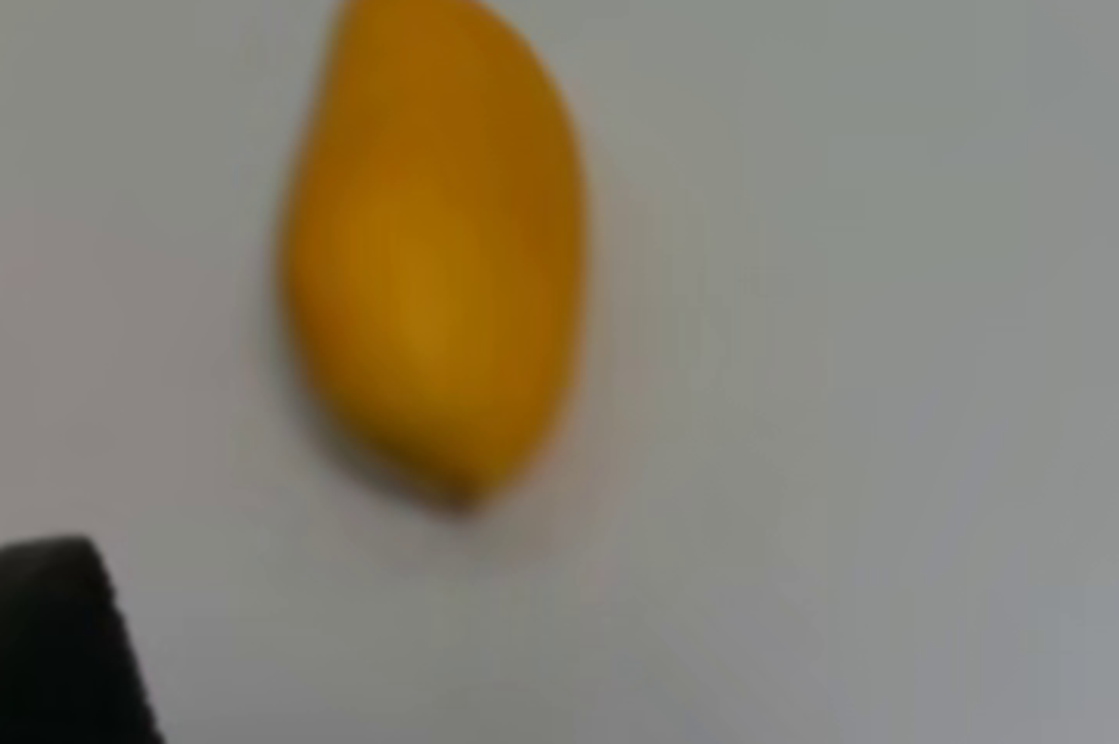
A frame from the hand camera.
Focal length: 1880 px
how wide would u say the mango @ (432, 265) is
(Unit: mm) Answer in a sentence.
The physical width of the mango @ (432, 265) comes out to 64 mm.
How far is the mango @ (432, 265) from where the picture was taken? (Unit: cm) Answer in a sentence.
Relative to the camera, the mango @ (432, 265) sits at a depth of 39.5 cm.
